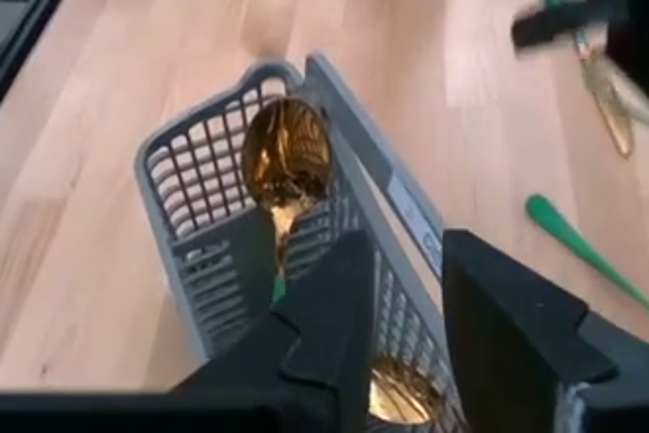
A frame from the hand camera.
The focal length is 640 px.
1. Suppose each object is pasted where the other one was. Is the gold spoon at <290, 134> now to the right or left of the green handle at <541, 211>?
Right
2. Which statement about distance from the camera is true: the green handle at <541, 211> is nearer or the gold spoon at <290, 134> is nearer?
The gold spoon is nearer
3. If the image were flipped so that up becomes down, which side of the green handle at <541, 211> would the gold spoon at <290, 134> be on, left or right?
Left
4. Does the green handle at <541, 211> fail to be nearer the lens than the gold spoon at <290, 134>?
Yes
